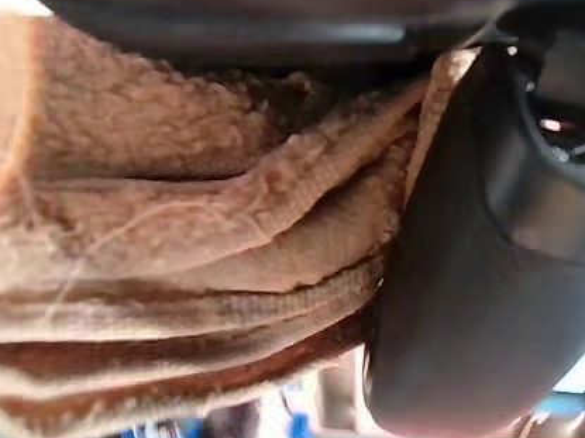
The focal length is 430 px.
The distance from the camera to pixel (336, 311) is 8 centimetres.
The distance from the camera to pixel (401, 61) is 7 centimetres.
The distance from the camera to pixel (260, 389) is 9 centimetres.
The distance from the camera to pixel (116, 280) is 8 centimetres.
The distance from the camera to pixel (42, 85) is 8 centimetres.
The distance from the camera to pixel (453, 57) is 6 centimetres.
